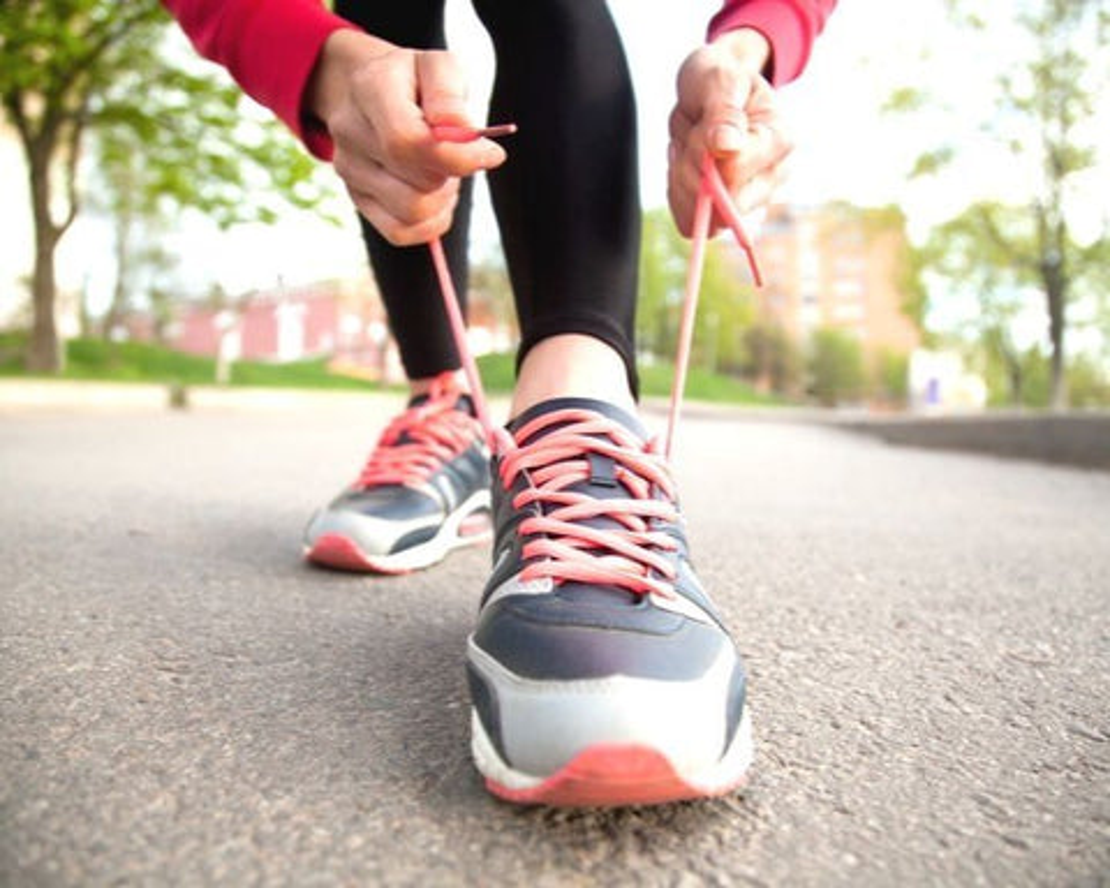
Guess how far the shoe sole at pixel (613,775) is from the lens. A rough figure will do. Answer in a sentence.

Looking through the camera, the shoe sole at pixel (613,775) is about 394 millimetres away.

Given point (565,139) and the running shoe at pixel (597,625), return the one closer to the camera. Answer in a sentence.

Of point (565,139) and the running shoe at pixel (597,625), the lower depth value goes to the running shoe at pixel (597,625).

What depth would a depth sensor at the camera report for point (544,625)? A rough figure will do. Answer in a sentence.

Along the camera's viewing axis, point (544,625) is 450 millimetres out.

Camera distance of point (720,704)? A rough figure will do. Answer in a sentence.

The camera sees point (720,704) at a depth of 431 millimetres.

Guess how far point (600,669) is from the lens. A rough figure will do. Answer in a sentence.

Along the camera's viewing axis, point (600,669) is 426 millimetres out.

